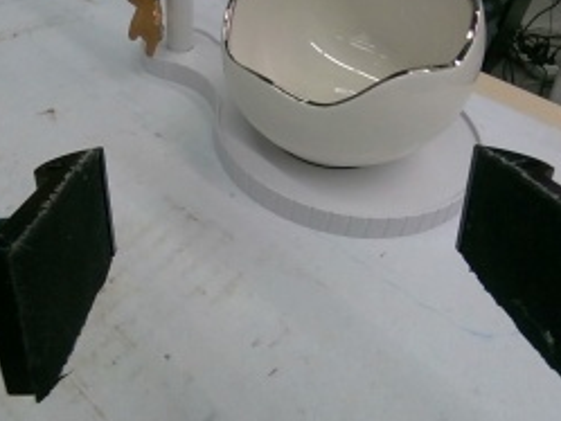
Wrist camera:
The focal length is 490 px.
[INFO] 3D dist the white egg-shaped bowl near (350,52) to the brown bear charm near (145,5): 5.3 in
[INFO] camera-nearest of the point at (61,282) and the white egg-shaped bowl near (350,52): the point at (61,282)
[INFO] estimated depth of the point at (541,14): 83.1 in
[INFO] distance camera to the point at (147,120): 12.3 in
